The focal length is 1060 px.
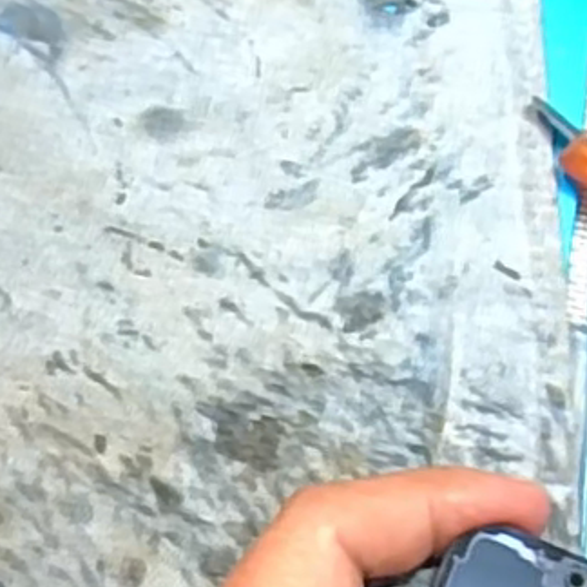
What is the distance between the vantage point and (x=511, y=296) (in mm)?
220

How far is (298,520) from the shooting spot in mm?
195

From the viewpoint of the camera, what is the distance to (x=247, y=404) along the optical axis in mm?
221

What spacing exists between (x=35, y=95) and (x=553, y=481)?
139 mm

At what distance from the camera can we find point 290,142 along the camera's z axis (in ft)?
0.770

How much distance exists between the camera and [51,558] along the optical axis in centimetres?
21.8

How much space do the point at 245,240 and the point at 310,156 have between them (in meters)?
0.024

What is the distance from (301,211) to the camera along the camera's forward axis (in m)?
0.232

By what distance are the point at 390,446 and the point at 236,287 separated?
4.6cm

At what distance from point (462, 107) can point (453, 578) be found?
0.097 meters

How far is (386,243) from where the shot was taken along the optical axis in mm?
228

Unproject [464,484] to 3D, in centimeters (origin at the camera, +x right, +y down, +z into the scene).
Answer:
(3.2, 3.5, 20.3)

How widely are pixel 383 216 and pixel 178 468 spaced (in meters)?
0.068

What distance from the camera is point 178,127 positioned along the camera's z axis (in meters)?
0.237

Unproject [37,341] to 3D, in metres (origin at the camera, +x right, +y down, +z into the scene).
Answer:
(-0.054, 0.010, 0.226)

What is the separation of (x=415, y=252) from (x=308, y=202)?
0.026 meters

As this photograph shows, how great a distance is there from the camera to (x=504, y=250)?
0.732 ft

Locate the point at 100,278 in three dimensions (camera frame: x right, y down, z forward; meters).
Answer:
(-0.042, -0.003, 0.230)
